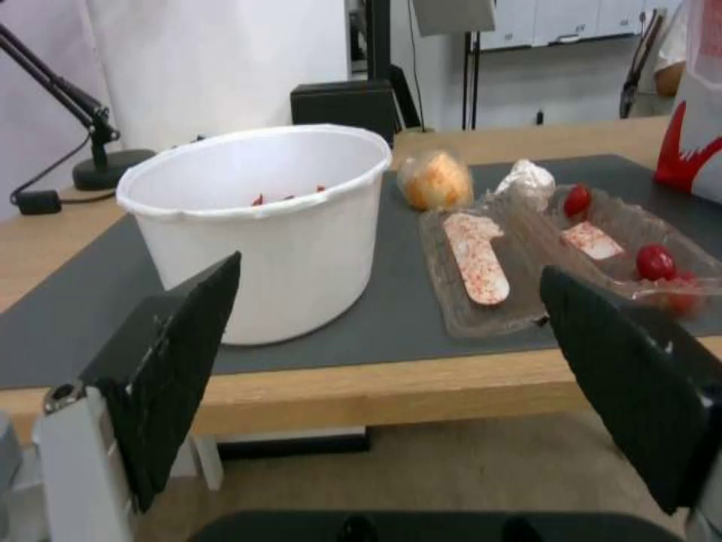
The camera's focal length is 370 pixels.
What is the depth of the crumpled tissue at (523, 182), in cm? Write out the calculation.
Physical span ≈ 6.0 cm
Endpoints: (507, 174), (551, 195)
Span in pixels = √((551 − 507)² + (195 − 174)²) = 49 px
Depth = focal length × physical span / span in pixels = 370 × 6.0 / 49 = 45.3 cm
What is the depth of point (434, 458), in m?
1.155
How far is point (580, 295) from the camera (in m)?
0.098
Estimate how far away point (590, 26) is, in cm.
264.7
